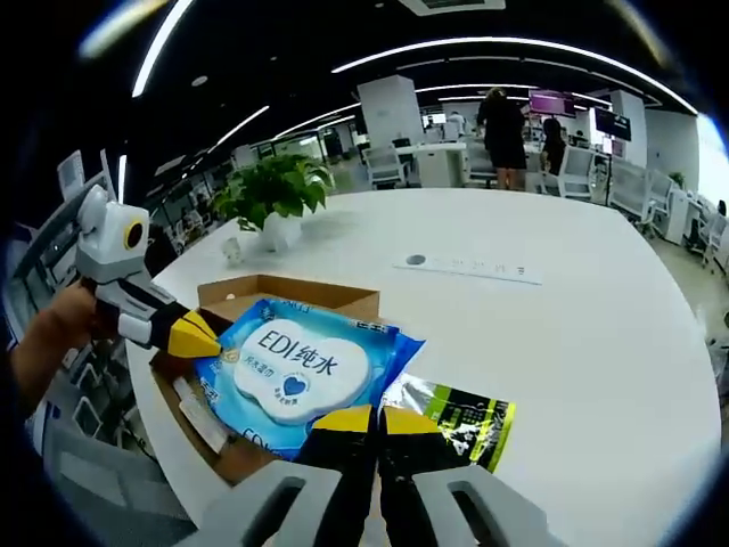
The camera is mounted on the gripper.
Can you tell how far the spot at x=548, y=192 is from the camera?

185.6 cm

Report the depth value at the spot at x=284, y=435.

11.3 cm

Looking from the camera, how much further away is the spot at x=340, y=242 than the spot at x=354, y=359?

50.4 cm

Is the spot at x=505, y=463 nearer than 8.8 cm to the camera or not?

no

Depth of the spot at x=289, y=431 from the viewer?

11.5 cm

